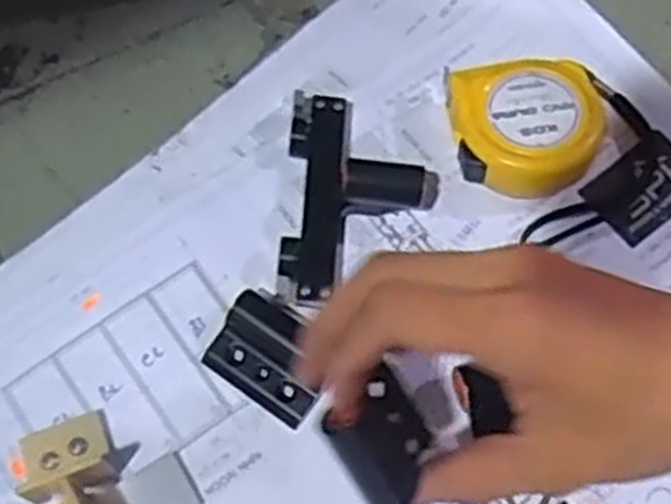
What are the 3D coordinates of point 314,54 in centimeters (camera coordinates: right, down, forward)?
(-1.1, -10.1, 48.2)

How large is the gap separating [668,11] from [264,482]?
32.5 cm

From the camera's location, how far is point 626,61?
47.1cm

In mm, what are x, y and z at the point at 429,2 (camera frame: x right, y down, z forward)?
(50, -132, 497)

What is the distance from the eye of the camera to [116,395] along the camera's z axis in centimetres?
40.9

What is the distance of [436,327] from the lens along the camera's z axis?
286 millimetres

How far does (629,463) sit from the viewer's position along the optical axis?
11.73 inches

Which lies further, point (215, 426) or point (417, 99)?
point (417, 99)

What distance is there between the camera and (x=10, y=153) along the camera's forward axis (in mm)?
459

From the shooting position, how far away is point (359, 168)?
16.69 inches

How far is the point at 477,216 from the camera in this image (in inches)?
17.64

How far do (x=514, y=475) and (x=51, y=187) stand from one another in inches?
10.40

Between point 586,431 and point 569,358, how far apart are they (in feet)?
0.09

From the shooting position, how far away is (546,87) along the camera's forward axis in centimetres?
44.1

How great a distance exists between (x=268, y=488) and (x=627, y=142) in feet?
0.79

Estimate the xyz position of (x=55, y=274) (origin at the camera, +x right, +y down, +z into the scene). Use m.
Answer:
(-0.130, 0.010, 0.433)

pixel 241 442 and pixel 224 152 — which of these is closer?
pixel 241 442

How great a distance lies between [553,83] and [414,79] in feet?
0.24

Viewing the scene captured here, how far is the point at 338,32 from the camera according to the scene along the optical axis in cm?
48.9

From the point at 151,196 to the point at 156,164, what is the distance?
1.7 centimetres

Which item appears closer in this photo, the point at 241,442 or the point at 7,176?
the point at 241,442
